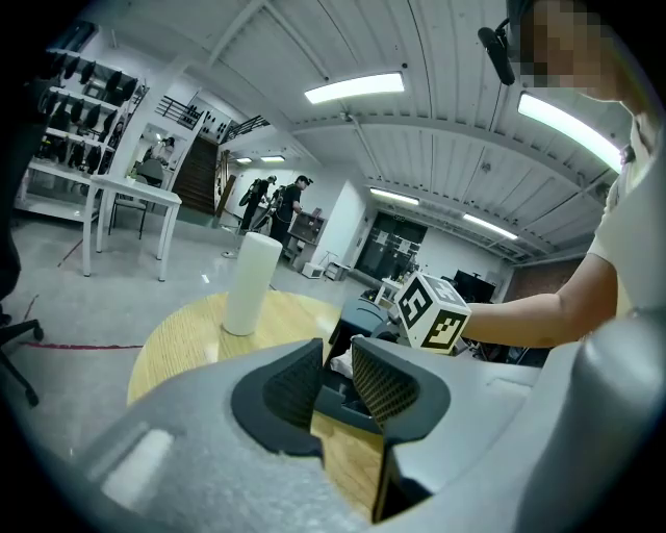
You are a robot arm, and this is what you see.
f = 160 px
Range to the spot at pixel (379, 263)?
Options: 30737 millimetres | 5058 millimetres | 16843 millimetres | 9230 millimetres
5058 millimetres
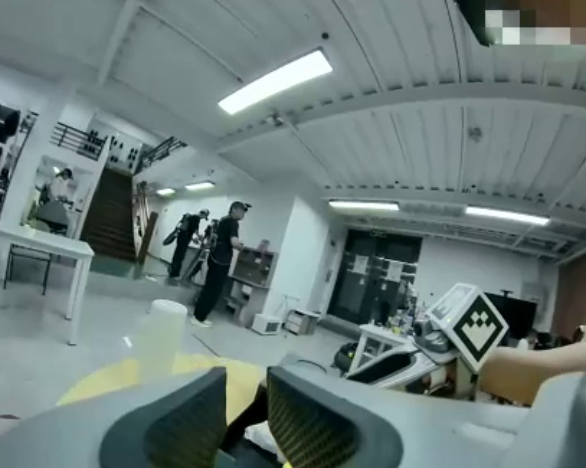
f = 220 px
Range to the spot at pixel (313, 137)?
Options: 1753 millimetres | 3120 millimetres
3120 millimetres
